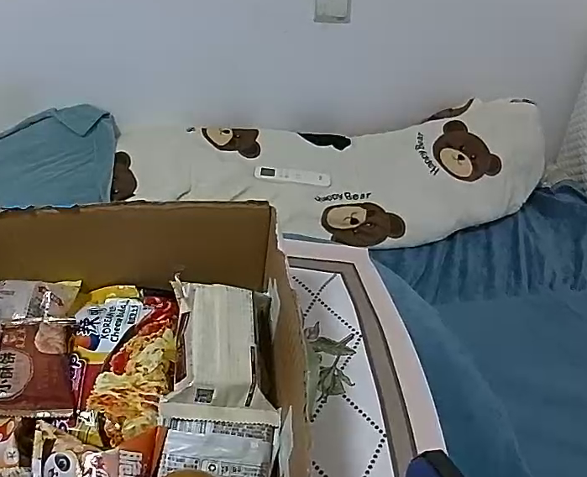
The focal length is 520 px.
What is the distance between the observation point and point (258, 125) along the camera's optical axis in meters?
1.36

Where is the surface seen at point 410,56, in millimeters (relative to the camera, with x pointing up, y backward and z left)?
(475, -1282, -317)

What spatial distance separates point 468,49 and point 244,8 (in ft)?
1.94

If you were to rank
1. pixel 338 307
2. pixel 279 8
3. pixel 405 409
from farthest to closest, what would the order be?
pixel 279 8
pixel 338 307
pixel 405 409

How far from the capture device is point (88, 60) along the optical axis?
3.834 ft

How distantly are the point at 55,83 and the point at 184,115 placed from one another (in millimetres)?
346

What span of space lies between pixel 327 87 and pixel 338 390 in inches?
40.45

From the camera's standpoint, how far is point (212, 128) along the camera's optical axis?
133.3cm

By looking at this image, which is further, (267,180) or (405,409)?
(267,180)

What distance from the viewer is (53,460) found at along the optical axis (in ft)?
0.99

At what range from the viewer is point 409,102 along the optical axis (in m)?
1.36

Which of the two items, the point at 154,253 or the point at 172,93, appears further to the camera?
the point at 172,93

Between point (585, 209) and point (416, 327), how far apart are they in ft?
3.25

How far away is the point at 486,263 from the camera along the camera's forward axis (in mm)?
1139

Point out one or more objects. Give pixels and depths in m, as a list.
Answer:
- bear-print pillow (360, 171): 1.242 m
- blue blanket (572, 373): 0.905 m

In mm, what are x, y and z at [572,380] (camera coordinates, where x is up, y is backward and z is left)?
(-252, -892, -563)

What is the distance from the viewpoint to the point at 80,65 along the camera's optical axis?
3.847ft

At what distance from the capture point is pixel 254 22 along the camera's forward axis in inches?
46.76
